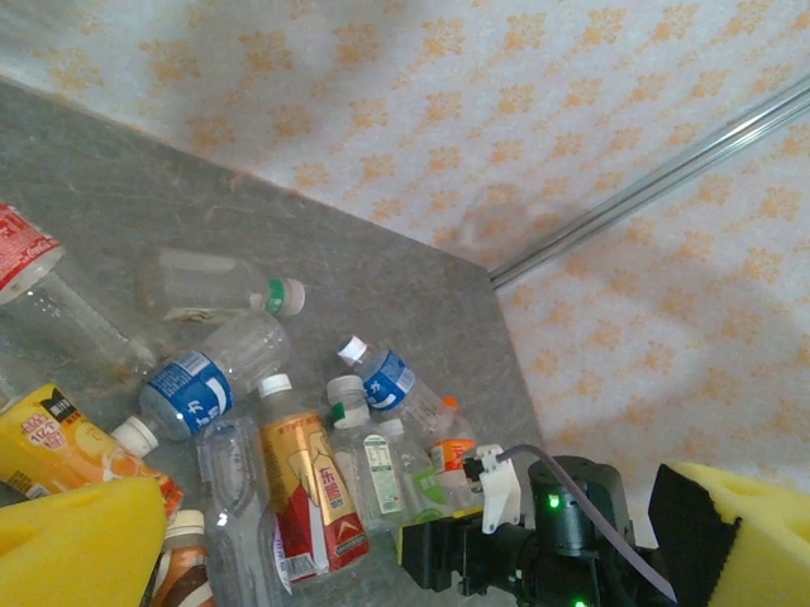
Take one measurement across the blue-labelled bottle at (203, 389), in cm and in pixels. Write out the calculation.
Actual span ≈ 6.1 cm
Opposite edges: (179, 355), (221, 415)
Apparent span = √((221 − 179)² + (415 − 355)²) = 73 px
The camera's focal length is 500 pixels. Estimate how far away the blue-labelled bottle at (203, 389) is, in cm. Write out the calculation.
Depth = focal length × actual span / apparent span = 500 × 6.1 / 73 = 41.8 cm
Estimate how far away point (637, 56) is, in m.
0.61
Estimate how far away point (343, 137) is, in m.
0.63
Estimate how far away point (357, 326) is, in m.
0.66
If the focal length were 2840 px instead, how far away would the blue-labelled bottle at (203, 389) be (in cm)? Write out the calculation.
Depth = focal length × actual span / apparent span = 2840 × 6.1 / 73 = 237.3 cm
